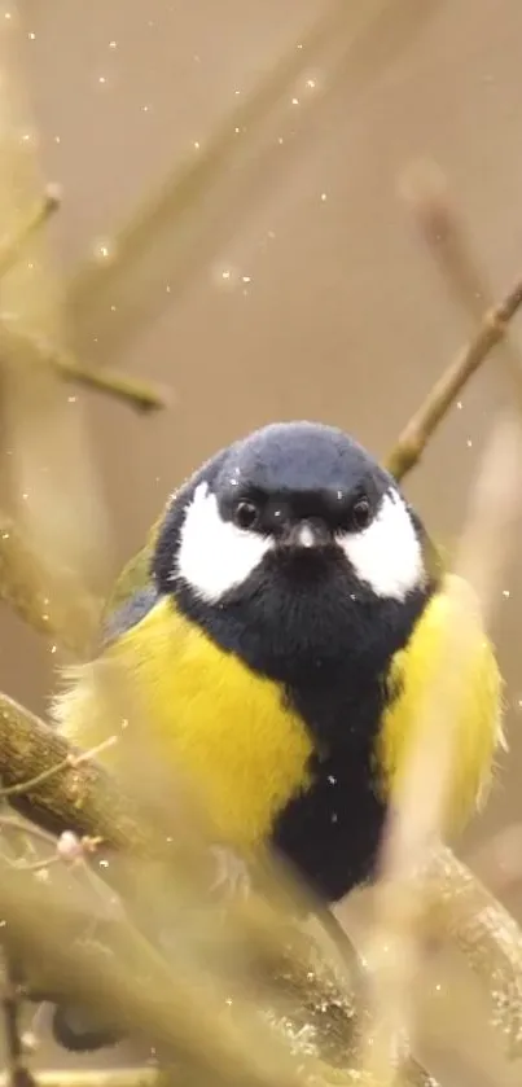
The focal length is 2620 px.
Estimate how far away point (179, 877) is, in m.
0.38
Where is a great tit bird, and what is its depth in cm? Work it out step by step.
Position in the image: (292, 652)
Edges: (253, 434), (338, 897)
Span in the image = √((338 − 253)² + (897 − 434)²) = 471 px
True span ≈ 8.0 cm
Distance from the camera = focal length × true span / span in the image = 2620 × 8.0 / 471 = 44.5 cm
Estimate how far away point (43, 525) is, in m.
0.43
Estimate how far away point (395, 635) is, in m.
0.45
